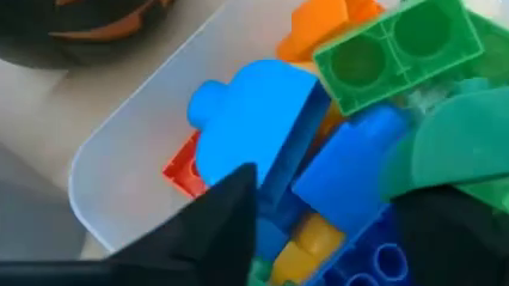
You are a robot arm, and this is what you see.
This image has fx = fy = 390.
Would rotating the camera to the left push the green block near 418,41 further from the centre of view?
yes
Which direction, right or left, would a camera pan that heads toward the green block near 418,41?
right
